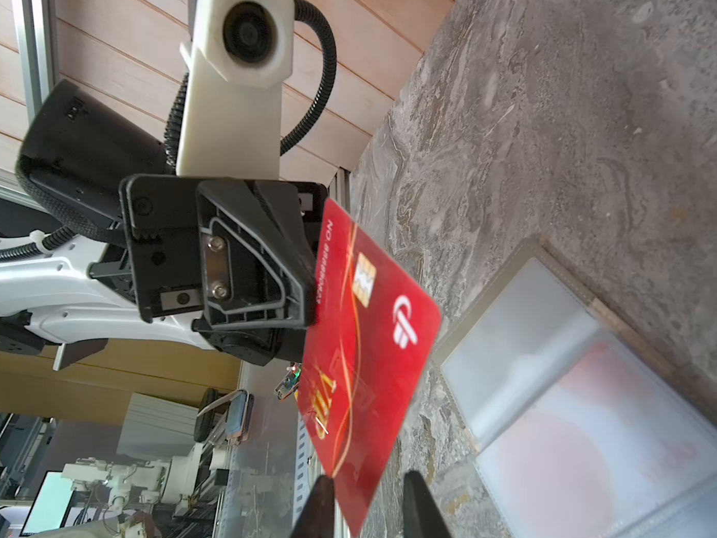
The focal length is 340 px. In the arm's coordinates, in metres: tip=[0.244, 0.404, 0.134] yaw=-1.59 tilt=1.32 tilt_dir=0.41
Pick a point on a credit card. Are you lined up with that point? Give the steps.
Credit card: pixel (364, 355)
Spot straight below the gripper: (365, 492)
Offset right in the image ≈ 0.021 m
Offset up in the image ≈ 0.027 m
Image right, in the arm's axes = (cos(yaw), sin(yaw)) = (cos(-1.59), sin(-1.59)) = (-0.019, -1.000)
Image up, in the arm's axes = (-sin(yaw), cos(yaw)) = (1.000, -0.019)
Move = offset right × image right + offset up × image up = 0.021 × (-0.019, -1.000) + 0.027 × (1.000, -0.019) = (0.027, -0.022) m
Goal = tip + move = (0.244, 0.404) + (0.027, -0.022) = (0.271, 0.382) m
Length of the move = √(0.027² + (-0.022)²) = 0.035 m
Lined up (within 0.02 m)? 0.035 ≥ 0.02, so no
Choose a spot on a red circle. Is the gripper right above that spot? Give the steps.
Red circle: pixel (589, 473)
Spot straight below the gripper: (365, 492)
Offset right in the image ≈ 0.007 m
Offset up in the image ≈ 0.012 m
Image right, in the arm's axes = (cos(yaw), sin(yaw)) = (cos(-1.59), sin(-1.59)) = (-0.019, -1.000)
Image up, in the arm's axes = (-sin(yaw), cos(yaw)) = (1.000, -0.019)
Move = offset right × image right + offset up × image up = 0.007 × (-0.019, -1.000) + 0.012 × (1.000, -0.019) = (0.012, -0.007) m
Goal = tip + move = (0.244, 0.404) + (0.012, -0.007) = (0.256, 0.397) m
Length of the move = √(0.012² + (-0.007)²) = 0.014 m
Lined up (within 0.02 m)? 0.014 < 0.02, so yes
